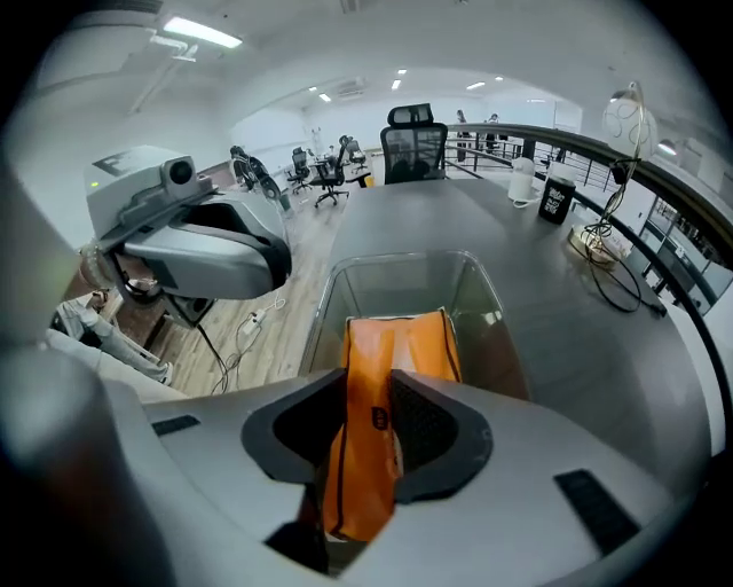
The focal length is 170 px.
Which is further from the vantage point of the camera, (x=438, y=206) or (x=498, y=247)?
(x=438, y=206)

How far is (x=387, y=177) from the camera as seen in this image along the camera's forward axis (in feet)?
4.141

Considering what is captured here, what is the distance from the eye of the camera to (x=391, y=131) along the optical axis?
101.8 cm

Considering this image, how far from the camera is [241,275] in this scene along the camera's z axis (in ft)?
0.213

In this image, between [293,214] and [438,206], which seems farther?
[293,214]

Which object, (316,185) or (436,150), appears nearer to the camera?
(436,150)

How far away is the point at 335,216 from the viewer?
99.81 inches

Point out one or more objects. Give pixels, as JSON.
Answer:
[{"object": "orange tissue pack", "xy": [395, 344]}, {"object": "clear holder", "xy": [402, 274]}, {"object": "dark can", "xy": [554, 202]}, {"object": "white cup", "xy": [521, 181]}]

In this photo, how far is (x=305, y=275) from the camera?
5.582 ft

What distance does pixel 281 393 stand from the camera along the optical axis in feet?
0.226

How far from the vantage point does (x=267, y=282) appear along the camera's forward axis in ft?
0.232

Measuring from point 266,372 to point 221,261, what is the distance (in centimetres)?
137.8

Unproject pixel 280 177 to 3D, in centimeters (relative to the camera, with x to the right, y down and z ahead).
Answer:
(-216.2, -280.1, 363.6)

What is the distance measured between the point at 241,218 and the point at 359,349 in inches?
4.45

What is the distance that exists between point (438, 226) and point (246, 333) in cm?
168.7

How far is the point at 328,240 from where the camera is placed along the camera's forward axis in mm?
2076

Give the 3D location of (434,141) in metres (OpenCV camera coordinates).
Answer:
(0.484, -1.046, 0.963)

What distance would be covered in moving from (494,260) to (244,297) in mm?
341
